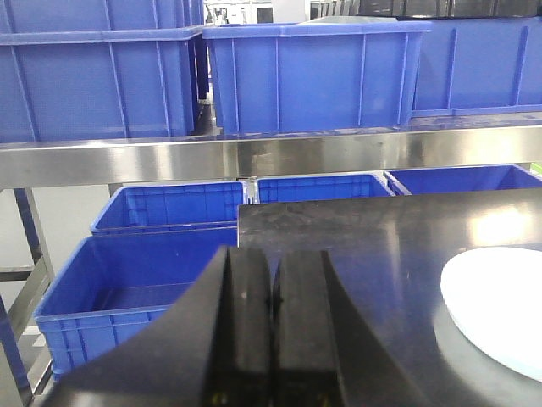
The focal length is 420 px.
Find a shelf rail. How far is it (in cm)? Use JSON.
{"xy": [255, 156], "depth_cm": 62.5}
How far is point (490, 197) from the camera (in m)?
0.642
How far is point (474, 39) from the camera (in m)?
0.752
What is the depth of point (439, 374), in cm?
33.5
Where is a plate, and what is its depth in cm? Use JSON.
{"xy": [500, 309], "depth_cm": 40.3}
